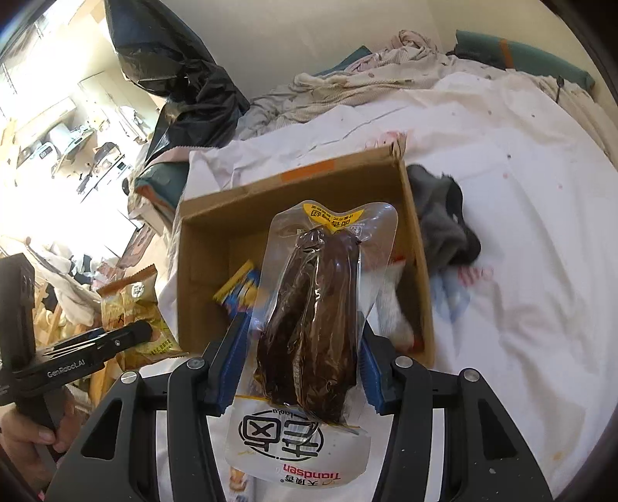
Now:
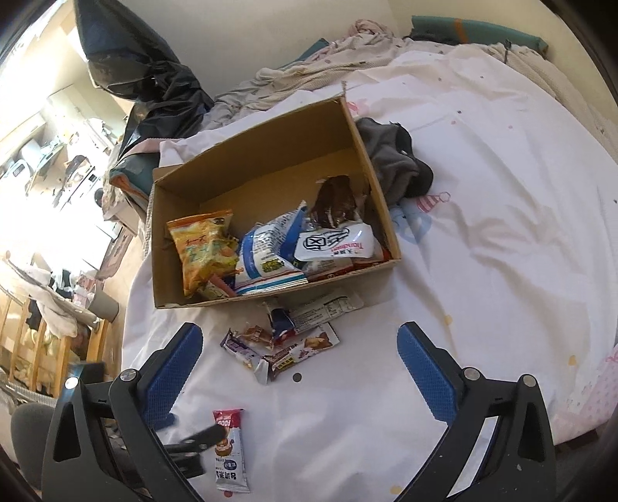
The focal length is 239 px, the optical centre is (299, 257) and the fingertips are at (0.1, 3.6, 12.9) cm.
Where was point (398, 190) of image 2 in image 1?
[442, 259]
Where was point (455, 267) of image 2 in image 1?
[482, 354]
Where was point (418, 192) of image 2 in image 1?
[462, 261]
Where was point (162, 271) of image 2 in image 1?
[188, 312]
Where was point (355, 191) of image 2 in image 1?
[398, 256]
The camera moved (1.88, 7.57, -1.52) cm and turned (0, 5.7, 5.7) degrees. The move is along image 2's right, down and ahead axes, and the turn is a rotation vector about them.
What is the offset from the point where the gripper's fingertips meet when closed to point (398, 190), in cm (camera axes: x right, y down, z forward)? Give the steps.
Match in image 1: (442, 259)
Lens distortion: too large to triangulate
Depth ≈ 28.9 cm
Right of the camera ≈ 13.1 cm
Down from the camera ≈ -8.8 cm
Offset = (right, down, depth) - fingertips = (13.1, -8.8, 28.9) - (0.1, 3.6, 12.9) = (13.0, -12.4, 16.0) cm
Between the fingers? no
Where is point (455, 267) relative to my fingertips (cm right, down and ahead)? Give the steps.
Match in image 1: (482, 354)
Lens distortion: too large to triangulate
Depth ≈ 22.3 cm
Right of the camera ≈ 17.3 cm
Down from the camera ≈ 1.2 cm
Offset = (right, down, depth) - fingertips = (17.3, 1.2, 22.3) - (0.1, 3.6, 12.9) = (17.2, -2.4, 9.4) cm
Between the fingers? no
